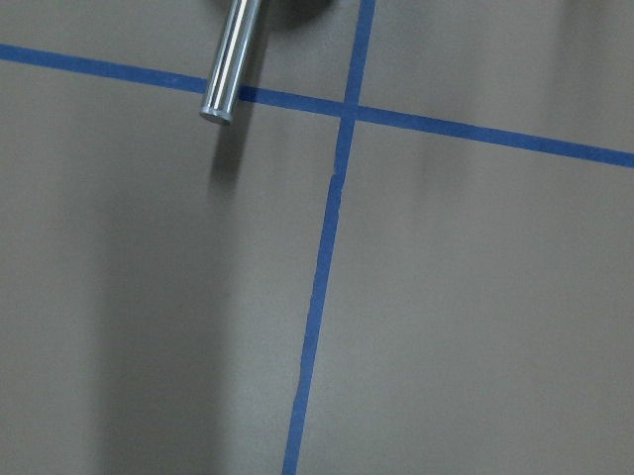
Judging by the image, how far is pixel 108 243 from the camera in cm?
31.0

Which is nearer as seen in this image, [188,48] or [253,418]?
[188,48]

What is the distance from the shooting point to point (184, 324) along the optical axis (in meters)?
0.317

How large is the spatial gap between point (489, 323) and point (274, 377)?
0.517ft

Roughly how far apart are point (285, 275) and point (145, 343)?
0.108 meters

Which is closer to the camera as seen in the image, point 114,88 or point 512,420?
point 114,88

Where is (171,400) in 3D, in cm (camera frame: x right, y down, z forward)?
(-10.2, 11.5, 32.0)

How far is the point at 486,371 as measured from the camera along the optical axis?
32.9 cm

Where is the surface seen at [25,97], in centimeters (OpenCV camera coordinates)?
(-19.3, -9.1, 30.1)

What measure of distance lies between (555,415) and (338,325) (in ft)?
0.570

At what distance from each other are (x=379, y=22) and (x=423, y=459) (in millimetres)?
309

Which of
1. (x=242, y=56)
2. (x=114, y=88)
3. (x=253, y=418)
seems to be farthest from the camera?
(x=253, y=418)

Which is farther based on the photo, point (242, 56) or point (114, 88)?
point (114, 88)

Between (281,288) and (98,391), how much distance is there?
0.146m

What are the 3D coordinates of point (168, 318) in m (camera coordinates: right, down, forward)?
(-0.103, 0.057, 0.316)

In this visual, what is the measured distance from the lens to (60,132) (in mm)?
304

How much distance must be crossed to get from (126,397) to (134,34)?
0.809 ft

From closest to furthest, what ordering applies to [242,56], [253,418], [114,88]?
1. [242,56]
2. [114,88]
3. [253,418]

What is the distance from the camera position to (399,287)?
1.056 feet

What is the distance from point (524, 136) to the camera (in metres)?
0.317

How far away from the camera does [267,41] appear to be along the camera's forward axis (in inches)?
12.01

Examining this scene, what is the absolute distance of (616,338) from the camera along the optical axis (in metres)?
0.332

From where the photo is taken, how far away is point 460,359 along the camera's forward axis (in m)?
0.328
